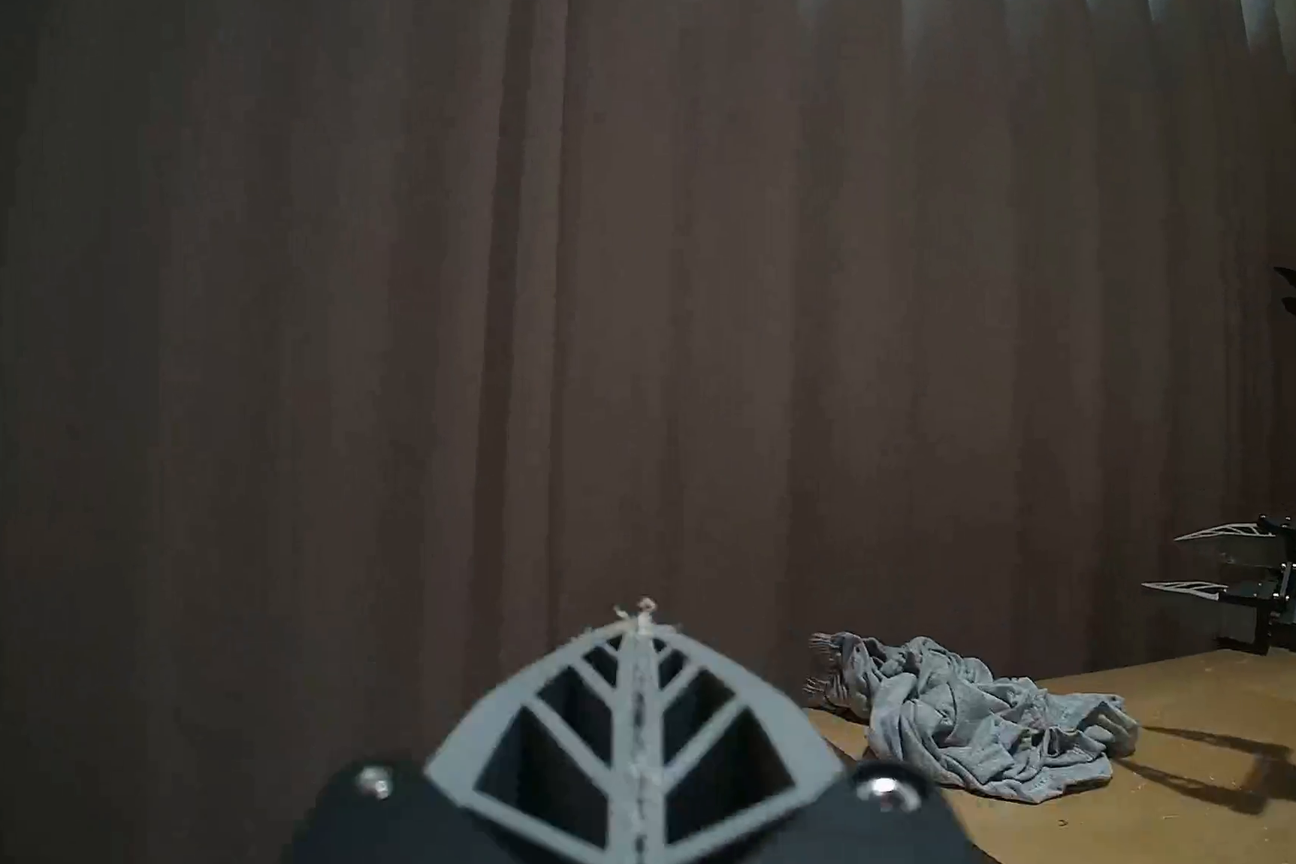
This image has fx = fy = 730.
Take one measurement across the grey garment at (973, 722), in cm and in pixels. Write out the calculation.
Actual size ≈ 22.4 cm
Edges: (816, 674), (1111, 765)
Size in the image = √((1111 - 816)² + (765 - 674)²) = 309 px
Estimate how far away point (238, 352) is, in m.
0.943
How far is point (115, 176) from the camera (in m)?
0.879
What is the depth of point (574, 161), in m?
1.071
